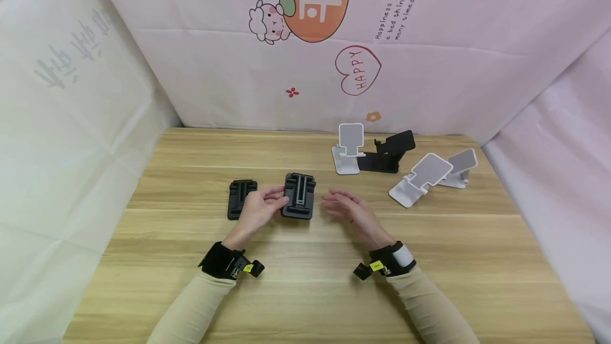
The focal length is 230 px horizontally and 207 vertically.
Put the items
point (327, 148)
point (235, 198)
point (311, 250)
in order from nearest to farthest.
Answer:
point (311, 250) < point (235, 198) < point (327, 148)

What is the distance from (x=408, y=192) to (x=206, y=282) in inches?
20.63

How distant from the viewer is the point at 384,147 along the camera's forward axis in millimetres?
621

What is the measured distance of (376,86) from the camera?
1.956 ft

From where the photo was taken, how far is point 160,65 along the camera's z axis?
564 millimetres

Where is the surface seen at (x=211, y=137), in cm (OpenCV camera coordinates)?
(-27.7, -11.8, 71.3)

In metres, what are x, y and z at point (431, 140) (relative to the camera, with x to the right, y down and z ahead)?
(0.435, -0.115, 0.751)

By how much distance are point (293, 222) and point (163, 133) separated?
0.519 m

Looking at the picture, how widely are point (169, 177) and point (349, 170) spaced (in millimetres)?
495

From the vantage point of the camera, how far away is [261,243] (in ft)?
1.710

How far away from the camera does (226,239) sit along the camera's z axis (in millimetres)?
408

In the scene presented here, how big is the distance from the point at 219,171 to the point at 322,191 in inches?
11.28

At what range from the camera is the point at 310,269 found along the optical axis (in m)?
0.486

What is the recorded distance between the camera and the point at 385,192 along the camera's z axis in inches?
24.20

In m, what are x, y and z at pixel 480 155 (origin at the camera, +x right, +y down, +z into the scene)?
(0.575, -0.058, 0.723)

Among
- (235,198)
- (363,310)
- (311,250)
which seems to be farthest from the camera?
(235,198)

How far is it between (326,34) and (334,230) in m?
0.487

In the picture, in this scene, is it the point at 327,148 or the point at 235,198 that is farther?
the point at 327,148

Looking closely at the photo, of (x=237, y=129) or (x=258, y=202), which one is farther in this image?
(x=237, y=129)

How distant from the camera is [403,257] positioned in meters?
0.419

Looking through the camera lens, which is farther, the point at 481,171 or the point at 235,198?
the point at 481,171

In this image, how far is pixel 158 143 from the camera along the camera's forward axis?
693 mm

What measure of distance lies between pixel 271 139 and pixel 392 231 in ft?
1.467
